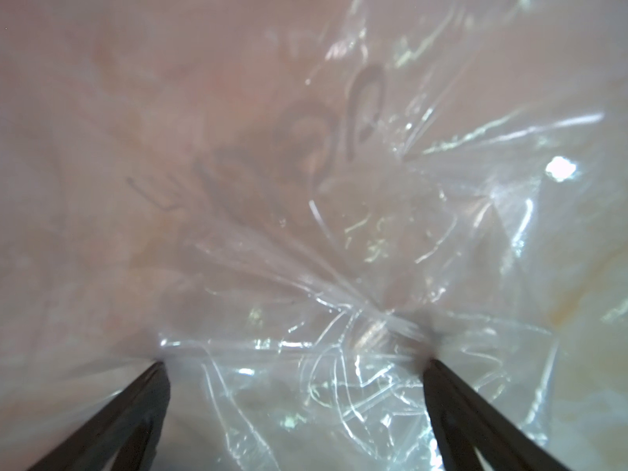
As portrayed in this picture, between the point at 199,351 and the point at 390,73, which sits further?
the point at 199,351

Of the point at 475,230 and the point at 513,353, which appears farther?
the point at 513,353

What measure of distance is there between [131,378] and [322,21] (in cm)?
12.7

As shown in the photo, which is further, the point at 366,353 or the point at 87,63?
the point at 366,353

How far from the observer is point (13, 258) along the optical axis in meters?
0.076

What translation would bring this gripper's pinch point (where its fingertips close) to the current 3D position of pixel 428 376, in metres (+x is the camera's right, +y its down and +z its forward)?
(0.047, -0.004, 0.000)

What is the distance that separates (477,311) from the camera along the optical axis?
89 millimetres

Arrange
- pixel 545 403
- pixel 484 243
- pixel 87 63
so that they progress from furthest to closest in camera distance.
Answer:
pixel 545 403, pixel 484 243, pixel 87 63

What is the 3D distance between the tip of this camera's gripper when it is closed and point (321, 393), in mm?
11

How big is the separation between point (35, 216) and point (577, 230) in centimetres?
15.6

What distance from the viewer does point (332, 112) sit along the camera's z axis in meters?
0.065

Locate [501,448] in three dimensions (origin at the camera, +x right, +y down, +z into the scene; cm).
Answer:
(4.3, 4.6, 6.6)

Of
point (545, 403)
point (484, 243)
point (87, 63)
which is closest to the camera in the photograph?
point (87, 63)

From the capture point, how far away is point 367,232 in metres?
0.076

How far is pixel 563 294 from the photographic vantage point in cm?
9.0

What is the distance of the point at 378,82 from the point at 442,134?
0.020m

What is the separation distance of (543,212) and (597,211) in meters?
0.013

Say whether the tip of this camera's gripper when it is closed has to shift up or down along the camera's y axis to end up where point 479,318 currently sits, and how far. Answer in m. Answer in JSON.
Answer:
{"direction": "up", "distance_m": 0.024}

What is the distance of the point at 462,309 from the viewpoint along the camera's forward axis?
8.8 cm

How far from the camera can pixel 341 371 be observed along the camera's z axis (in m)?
0.094

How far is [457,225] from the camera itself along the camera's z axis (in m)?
0.076

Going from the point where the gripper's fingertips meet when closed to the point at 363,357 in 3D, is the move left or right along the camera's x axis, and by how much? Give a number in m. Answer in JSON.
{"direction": "right", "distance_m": 0.025}

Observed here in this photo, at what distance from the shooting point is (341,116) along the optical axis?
0.065m

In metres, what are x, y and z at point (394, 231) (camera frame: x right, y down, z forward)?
(0.022, -0.001, 0.076)

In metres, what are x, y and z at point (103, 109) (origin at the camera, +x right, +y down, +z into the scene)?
(-0.054, -0.030, 0.062)

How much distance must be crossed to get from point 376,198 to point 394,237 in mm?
13

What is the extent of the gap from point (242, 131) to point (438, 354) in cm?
9.1
